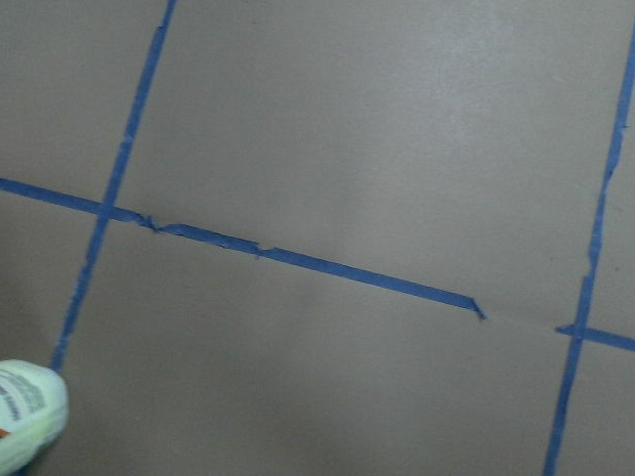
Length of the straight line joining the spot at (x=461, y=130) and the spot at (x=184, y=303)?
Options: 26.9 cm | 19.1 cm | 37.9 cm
26.9 cm

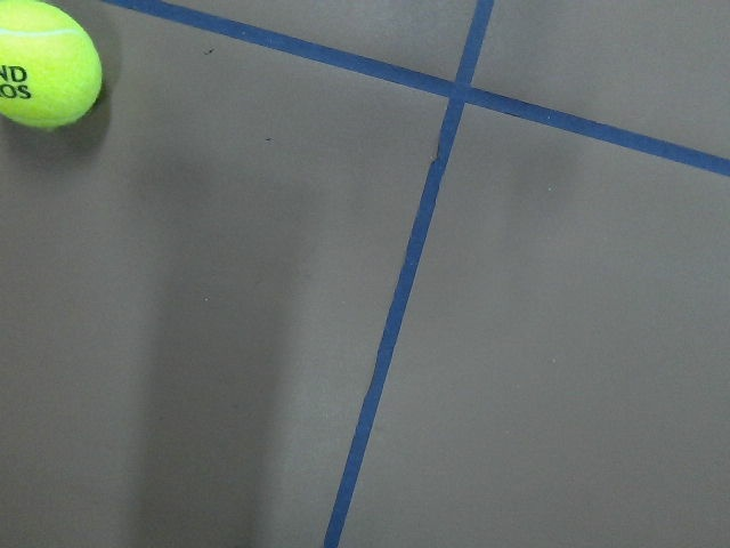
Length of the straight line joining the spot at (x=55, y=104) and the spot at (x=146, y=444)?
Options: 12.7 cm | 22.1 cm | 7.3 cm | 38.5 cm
22.1 cm

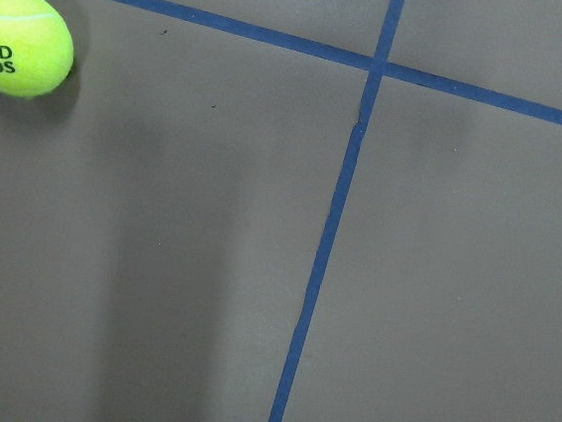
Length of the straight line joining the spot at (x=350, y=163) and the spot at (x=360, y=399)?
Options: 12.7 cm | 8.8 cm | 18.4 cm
18.4 cm

